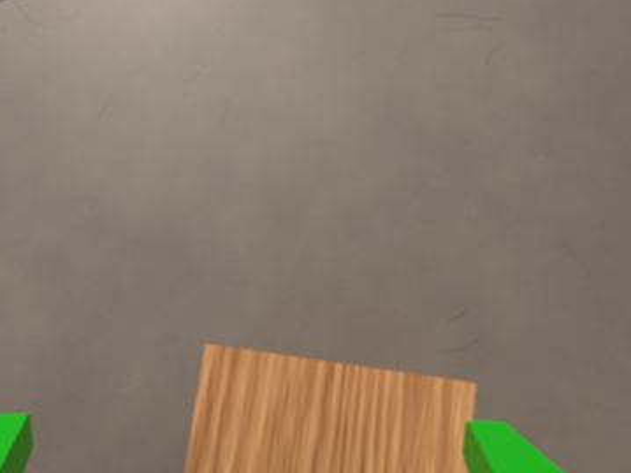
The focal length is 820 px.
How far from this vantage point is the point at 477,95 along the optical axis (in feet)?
0.881

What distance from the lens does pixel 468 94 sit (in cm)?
26.9

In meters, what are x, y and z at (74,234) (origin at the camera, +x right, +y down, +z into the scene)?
(-0.078, -0.001, 0.259)

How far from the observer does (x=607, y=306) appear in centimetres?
25.3

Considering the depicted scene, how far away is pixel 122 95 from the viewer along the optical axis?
0.270m

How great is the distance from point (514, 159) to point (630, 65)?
48 millimetres

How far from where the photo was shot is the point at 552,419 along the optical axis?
245mm

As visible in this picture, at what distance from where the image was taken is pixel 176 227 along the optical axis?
259 millimetres

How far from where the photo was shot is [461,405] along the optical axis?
170 mm

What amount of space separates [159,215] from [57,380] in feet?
0.198

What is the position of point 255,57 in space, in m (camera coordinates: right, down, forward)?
(-0.020, -0.060, 0.272)

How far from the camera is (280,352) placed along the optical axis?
250 millimetres
